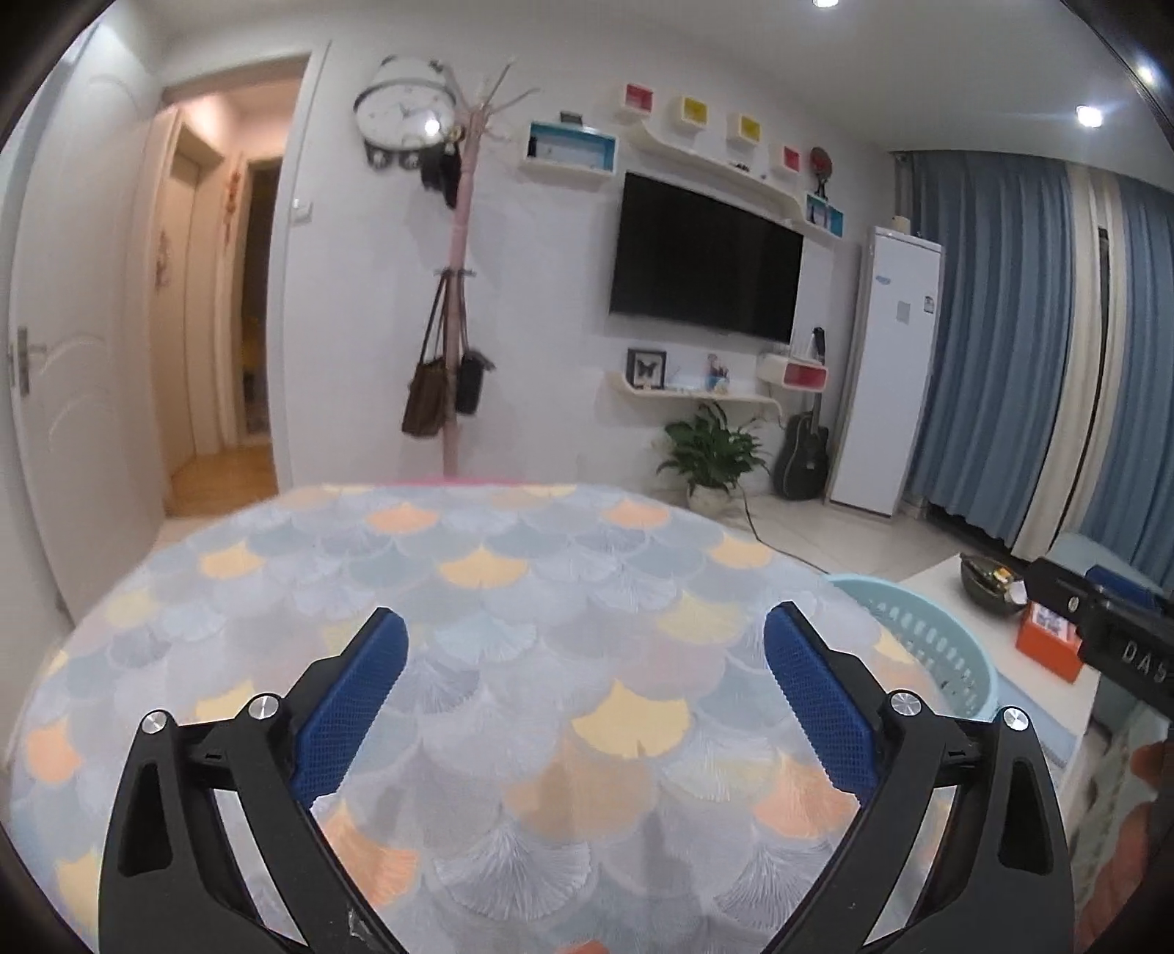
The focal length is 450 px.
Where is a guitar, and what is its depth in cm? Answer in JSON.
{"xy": [805, 461], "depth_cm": 246.2}
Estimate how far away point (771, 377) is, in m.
2.162
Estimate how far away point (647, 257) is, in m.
1.688
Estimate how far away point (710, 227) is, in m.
1.729
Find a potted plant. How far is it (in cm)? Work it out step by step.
Location: (711, 455)
Edges: (670, 423), (737, 486)
Span in the image = √((737 − 670)² + (486 − 423)²) = 92 px
Actual span ≈ 42.8 cm
Depth = focal length × actual span ÷ span in the image = 450 × 42.8 ÷ 92 = 209.3 cm
